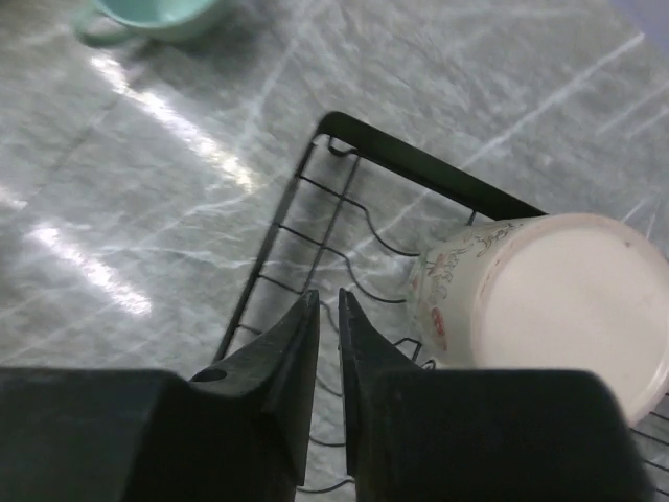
Estimate the camera's range to the surface at (x=216, y=80). I need it in centimeters. Answer in a sentence.
From the lens, the surface at (x=216, y=80) is about 29.2 cm away.
dist the surface at (x=216, y=80) to the surface at (x=35, y=358), in centimeters? Answer in a sentence.
Taking depth into account, the surface at (x=216, y=80) and the surface at (x=35, y=358) are 23.2 cm apart.
The surface at (x=541, y=185) and the surface at (x=644, y=318): which of them is farther from the lens? Answer in a sentence.
Out of the surface at (x=541, y=185) and the surface at (x=644, y=318), the one further from the camera is the surface at (x=541, y=185).
is the surface at (x=626, y=218) further away than 26 cm from cam
Reply YES or NO.
YES
how far away is the surface at (x=189, y=325) from the camera in this shot
I need it in centimeters. Answer in a sentence.
Seen from the camera, the surface at (x=189, y=325) lies at a depth of 29.2 cm.
Please give distance of the surface at (x=189, y=325) from the surface at (x=266, y=185). I need it in centimeters. Answer in a sentence.
The vector from the surface at (x=189, y=325) to the surface at (x=266, y=185) has a length of 11.4 cm.
Estimate the distance from the camera to the surface at (x=266, y=185). I need it in centimeters. Answer in a sentence.
The surface at (x=266, y=185) sits 29.6 cm from the camera.
Does the surface at (x=35, y=358) fall at a range of less than 52 cm from the camera? Reply YES or NO.
YES
